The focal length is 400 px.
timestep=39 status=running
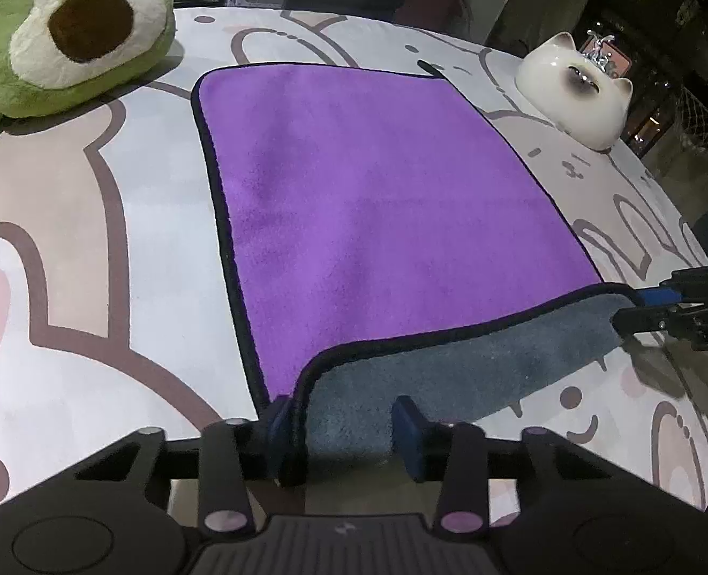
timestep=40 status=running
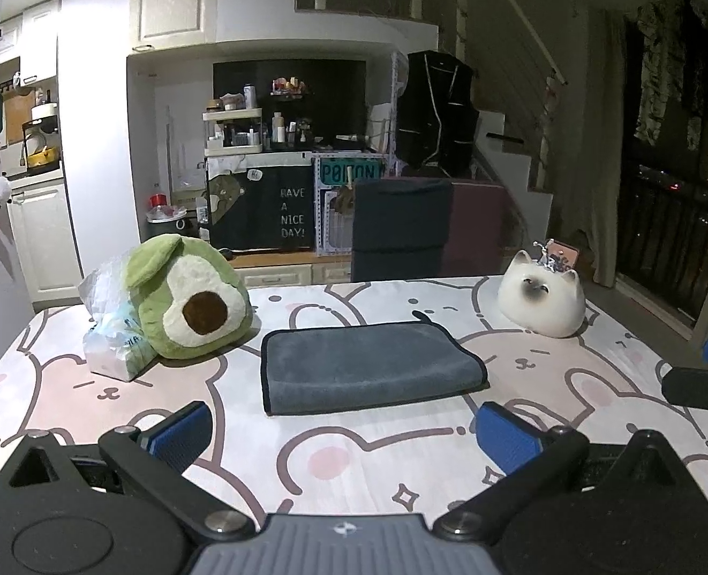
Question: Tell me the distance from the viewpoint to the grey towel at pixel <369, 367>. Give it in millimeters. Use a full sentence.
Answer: The range from the camera to the grey towel at pixel <369, 367> is 548 millimetres.

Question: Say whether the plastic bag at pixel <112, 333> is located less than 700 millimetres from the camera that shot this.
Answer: Yep.

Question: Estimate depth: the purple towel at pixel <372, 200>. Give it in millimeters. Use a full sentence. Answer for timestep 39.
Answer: The purple towel at pixel <372, 200> has a depth from the camera of 254 millimetres.

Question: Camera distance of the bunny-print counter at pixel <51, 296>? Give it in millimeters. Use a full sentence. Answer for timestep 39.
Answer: The z-distance from the camera to the bunny-print counter at pixel <51, 296> is 162 millimetres.

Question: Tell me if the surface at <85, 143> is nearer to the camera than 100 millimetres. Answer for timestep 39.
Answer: Nope.

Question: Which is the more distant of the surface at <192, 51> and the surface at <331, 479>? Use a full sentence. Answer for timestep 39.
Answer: Of the two, the surface at <192, 51> and the surface at <331, 479>, the farther is the surface at <192, 51>.

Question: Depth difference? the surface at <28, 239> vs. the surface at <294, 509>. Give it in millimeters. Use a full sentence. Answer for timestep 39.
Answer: The depth gap between the surface at <294, 509> and the farther surface at <28, 239> is 24 millimetres.

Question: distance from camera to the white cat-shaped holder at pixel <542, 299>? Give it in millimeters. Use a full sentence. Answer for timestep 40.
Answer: The white cat-shaped holder at pixel <542, 299> lies at roughly 646 millimetres from the camera.

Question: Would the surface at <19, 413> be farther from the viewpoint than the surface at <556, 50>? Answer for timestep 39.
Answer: Nope.

